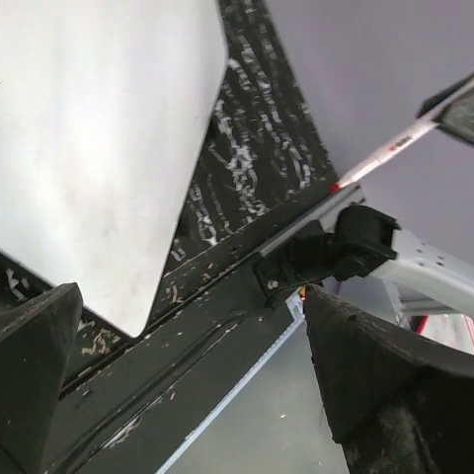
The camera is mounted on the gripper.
Which direction in the camera image, right or left, would you advise sending the gripper so it ends up nearer the marker near 424,125?

Right.

If we cropped this photo down to only its right half, would the marker near 424,125 still be in it?

Yes.

